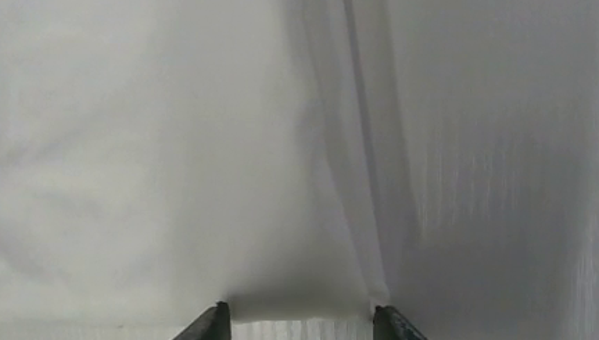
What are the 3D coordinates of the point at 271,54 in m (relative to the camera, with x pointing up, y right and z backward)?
(0.028, -0.007, -0.153)

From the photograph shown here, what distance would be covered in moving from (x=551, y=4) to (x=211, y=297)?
113 millimetres

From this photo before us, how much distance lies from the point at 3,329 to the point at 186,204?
0.101 metres

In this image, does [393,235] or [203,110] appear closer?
[393,235]

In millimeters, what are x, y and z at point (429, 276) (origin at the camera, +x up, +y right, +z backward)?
(-25, 31, -139)

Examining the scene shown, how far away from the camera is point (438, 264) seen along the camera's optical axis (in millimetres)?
138

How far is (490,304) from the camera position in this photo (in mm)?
134

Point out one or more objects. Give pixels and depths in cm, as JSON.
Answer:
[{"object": "white t-shirt", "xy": [47, 135], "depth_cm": 19.2}]

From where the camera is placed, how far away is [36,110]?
193mm

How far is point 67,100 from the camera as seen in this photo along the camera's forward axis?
0.186m

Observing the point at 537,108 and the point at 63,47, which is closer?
the point at 537,108

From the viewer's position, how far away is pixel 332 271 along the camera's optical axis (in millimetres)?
151

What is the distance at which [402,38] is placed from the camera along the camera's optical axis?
0.137 m

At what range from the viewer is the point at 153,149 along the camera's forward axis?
0.568 ft

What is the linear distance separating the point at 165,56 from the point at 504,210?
97mm

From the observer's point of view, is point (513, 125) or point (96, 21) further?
point (96, 21)

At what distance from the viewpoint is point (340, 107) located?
145 mm

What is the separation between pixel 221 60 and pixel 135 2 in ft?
0.105
